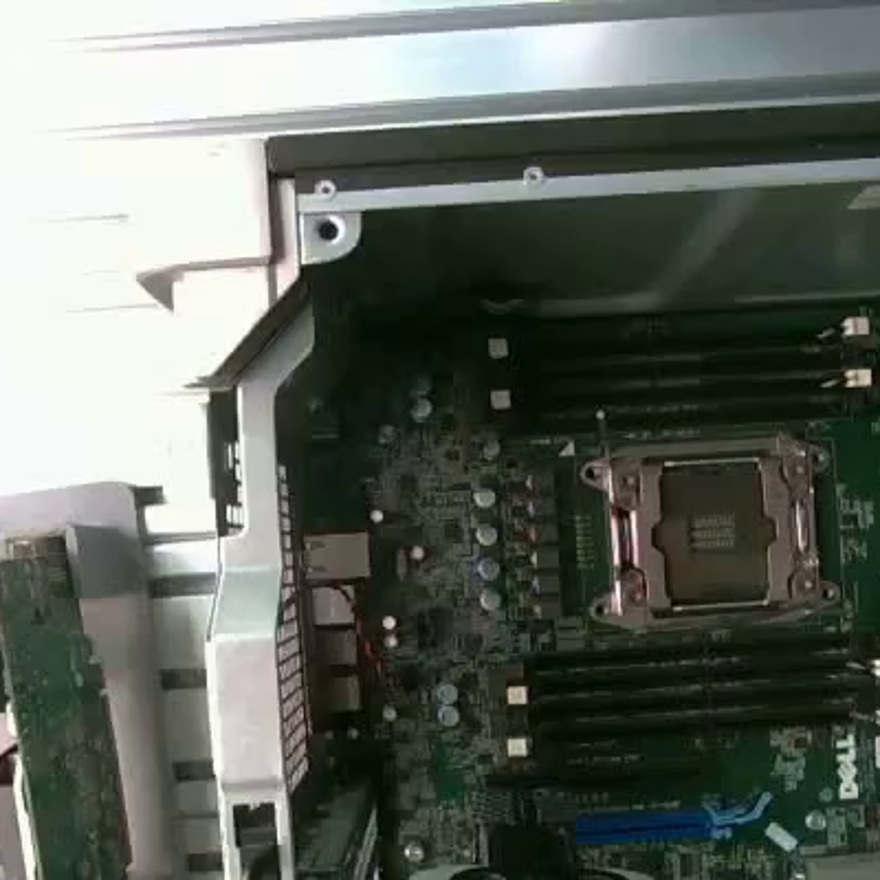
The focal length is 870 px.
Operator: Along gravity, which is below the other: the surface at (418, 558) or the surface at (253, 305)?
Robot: the surface at (418, 558)
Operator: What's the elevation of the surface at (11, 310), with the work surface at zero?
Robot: 0.000 meters
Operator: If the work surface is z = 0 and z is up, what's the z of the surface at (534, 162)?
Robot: 0.164 meters
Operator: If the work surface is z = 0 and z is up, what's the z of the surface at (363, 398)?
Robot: 0.016 meters
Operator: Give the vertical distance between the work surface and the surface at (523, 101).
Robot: 0.172 meters
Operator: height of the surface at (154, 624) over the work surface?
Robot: 0.000 meters
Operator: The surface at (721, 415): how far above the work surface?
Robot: 0.017 meters
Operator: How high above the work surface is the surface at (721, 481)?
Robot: 0.018 meters
